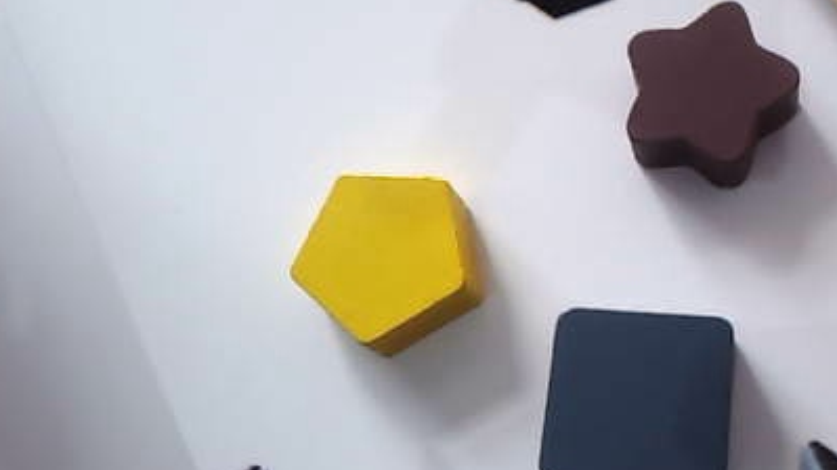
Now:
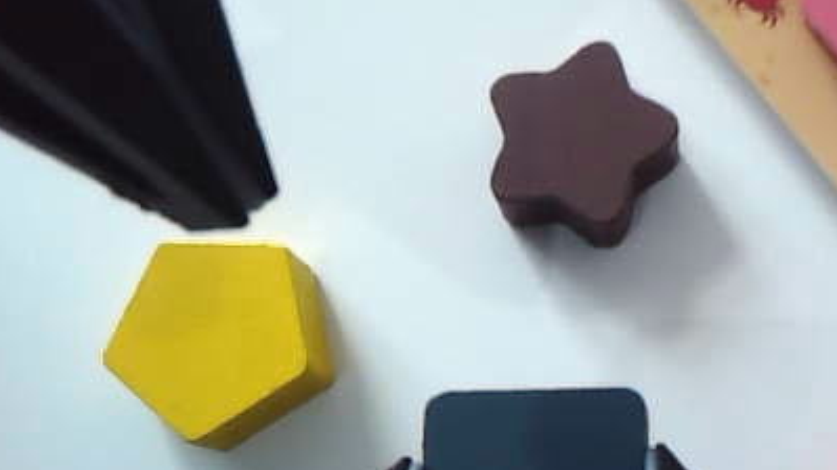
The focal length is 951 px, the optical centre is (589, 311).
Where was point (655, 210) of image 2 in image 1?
[775, 155]
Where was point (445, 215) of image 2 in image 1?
[583, 158]
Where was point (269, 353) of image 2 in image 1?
[430, 272]
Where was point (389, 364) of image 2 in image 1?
[531, 288]
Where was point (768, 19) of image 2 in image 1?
out of view
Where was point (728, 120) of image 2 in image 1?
out of view
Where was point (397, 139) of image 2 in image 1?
[542, 91]
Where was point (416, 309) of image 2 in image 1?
[556, 241]
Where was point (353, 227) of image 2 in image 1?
[501, 168]
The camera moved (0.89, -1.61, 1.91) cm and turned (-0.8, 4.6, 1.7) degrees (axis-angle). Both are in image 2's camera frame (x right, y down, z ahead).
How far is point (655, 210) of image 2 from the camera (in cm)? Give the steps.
Match in image 1: (775, 155)
Lens distortion: small
Corrected for the turn = (775, 155) rotated by (0.8, -4.6, -1.7) degrees = (692, 139)
Parallax in y = 139 - 210 = -71 px
Pixels from centre = 139 - 311 = -172 px
Depth = (focal length * move down - pixels from centre * move ahead) / parallax = (951 * (-1.61) - (-172) * 1.91) / (-71) = (-1531.11 - (-328.52)) / (-71) = -1202.59 / (-71) = 16.9 cm
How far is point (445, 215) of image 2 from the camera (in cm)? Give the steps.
Match in image 1: (583, 158)
Lens distortion: small
Corrected for the turn = (583, 158) rotated by (0.8, -4.6, -1.7) degrees = (502, 145)
Parallax in y = 145 - 215 = -70 px
Pixels from centre = 145 - 311 = -166 px
Depth = (focal length * move down - pixels from centre * move ahead) / parallax = (951 * (-1.61) - (-166) * 1.91) / (-70) = (-1531.11 - (-317.06)) / (-70) = -1214.05 / (-70) = 17.3 cm
